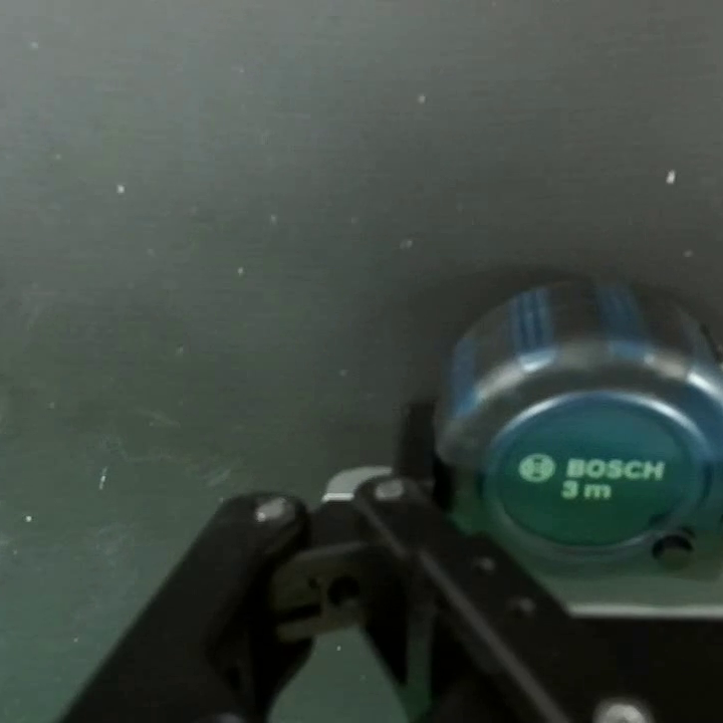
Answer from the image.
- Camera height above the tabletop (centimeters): 14.7
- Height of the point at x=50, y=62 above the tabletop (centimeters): 0.0
